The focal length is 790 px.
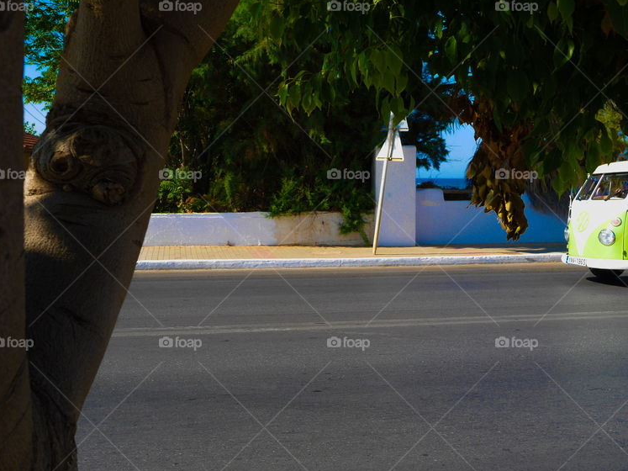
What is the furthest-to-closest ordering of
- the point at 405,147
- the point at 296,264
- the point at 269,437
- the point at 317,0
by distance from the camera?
1. the point at 405,147
2. the point at 296,264
3. the point at 269,437
4. the point at 317,0

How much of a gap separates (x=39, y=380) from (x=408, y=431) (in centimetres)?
380

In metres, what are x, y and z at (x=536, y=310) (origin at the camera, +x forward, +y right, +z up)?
(9.83, 2.79, -0.94)

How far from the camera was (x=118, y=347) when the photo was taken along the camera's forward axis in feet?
25.0

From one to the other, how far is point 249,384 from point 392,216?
1271 centimetres

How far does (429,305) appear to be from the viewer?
407 inches

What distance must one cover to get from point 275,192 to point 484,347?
1279 centimetres

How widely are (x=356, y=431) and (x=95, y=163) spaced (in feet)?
12.1

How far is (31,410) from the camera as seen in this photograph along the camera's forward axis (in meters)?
1.46

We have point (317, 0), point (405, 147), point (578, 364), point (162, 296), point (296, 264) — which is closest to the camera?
point (317, 0)

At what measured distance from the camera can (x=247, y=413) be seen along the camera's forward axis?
18.0 ft

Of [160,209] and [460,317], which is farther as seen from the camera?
[160,209]

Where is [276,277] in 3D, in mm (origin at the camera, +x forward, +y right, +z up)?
(13864, -661, -728)

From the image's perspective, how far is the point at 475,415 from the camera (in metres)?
5.44

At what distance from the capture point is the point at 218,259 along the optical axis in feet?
51.5

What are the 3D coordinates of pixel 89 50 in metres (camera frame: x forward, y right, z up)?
(1.85, -0.52, 0.43)

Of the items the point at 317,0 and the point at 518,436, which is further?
the point at 518,436

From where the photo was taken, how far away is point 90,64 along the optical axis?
6.07ft

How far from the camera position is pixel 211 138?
20.1 meters

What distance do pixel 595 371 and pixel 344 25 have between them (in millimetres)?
4719

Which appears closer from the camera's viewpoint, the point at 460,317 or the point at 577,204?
the point at 460,317

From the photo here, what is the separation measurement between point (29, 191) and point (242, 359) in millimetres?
5403

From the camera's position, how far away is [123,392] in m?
6.05
